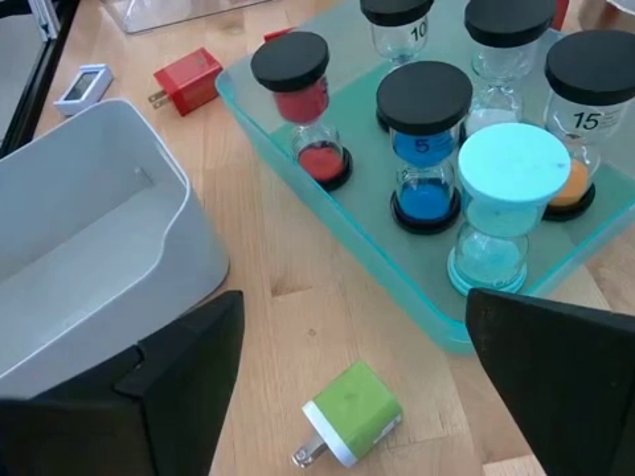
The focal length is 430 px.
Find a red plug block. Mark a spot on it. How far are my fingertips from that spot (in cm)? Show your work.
Where the fingertips would meet: pixel (363, 310), depth ≈ 10.9 cm
Red plug block: pixel (185, 78), depth ≈ 39.0 cm
Forward = object depth - fingertip depth = 39.0 - 10.9 = 28.1 cm
Right of the fingertips ≈ -13.4 cm
Down from the fingertips ≈ -16.2 cm
Distance = sqrt(forward^2 + right^2 + down^2) = sqrt(28.1^2 + (-13.4)^2 + (-16.2)^2) = 35.1 cm
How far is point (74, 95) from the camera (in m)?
0.438
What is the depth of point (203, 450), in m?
0.079
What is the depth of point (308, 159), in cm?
30.8
